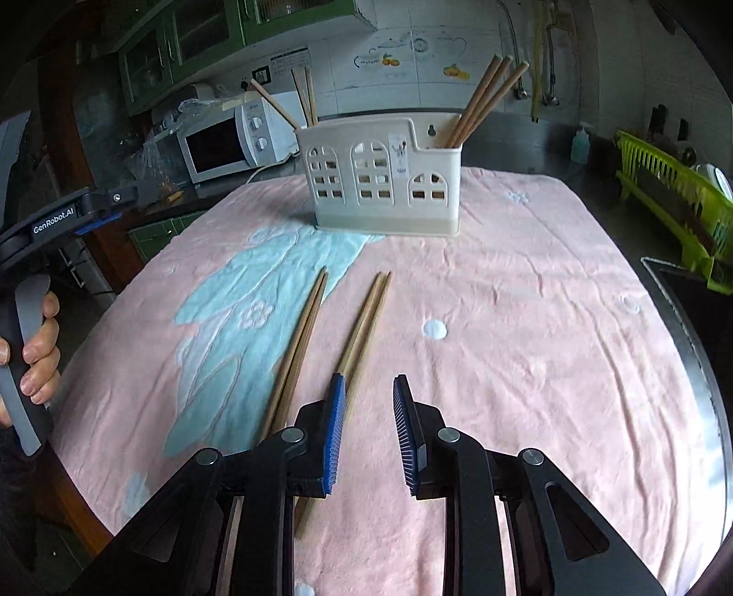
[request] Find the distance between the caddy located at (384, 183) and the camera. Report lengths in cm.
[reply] Roughly 29.4 centimeters
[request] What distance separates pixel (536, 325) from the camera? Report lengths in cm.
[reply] Roughly 20.9 centimeters
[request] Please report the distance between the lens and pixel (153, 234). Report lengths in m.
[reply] Roughly 0.883 meters
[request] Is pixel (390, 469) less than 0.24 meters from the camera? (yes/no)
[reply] Yes
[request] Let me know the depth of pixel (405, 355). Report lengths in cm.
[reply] Roughly 21.0 centimeters
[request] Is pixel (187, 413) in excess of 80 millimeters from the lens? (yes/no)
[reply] Yes
